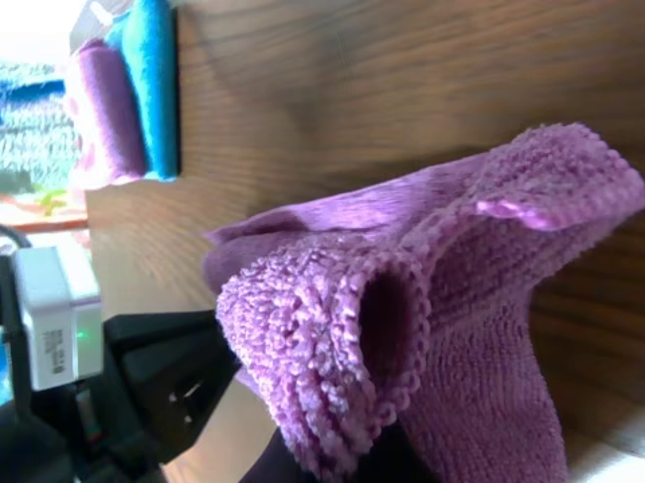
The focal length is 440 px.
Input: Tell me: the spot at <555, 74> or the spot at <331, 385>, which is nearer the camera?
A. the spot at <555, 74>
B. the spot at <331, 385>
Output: B.
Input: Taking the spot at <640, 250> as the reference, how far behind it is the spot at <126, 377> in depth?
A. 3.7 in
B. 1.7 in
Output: A.
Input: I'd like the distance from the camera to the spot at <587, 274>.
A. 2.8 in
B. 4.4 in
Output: B.
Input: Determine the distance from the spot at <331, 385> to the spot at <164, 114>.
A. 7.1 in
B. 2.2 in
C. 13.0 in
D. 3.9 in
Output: C.
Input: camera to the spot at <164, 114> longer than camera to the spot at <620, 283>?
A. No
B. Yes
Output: B.
